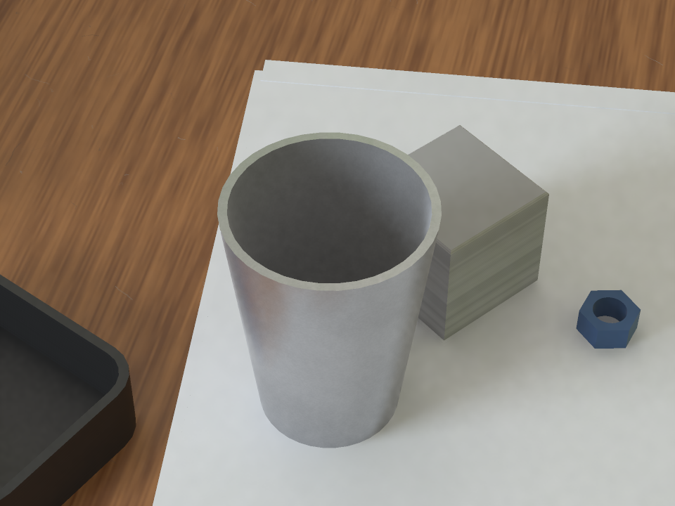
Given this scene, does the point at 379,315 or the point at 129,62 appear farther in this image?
the point at 129,62

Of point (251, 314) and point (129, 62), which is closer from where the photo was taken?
point (251, 314)

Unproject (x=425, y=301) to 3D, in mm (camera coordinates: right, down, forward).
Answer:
(31, 18, 594)

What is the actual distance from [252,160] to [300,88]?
0.552 feet

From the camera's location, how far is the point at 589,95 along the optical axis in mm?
689

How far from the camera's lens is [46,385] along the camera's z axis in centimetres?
109.0

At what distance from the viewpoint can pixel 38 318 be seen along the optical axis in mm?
1080

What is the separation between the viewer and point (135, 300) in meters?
1.146

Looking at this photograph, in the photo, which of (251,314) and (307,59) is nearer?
(251,314)

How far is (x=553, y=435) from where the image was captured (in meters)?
0.568

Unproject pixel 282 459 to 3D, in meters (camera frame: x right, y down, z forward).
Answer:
(-0.019, 0.070, 0.561)

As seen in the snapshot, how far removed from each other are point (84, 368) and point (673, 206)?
53.6cm

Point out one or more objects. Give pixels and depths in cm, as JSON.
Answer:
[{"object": "cup", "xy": [329, 235], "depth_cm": 56.2}, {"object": "nut", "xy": [609, 308], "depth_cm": 60.2}]

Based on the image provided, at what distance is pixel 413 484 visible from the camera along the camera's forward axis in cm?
55.4

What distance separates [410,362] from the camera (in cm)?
59.0

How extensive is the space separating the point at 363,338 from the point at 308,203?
6.0 cm

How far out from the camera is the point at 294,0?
137.7cm

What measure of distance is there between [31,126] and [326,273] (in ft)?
2.430
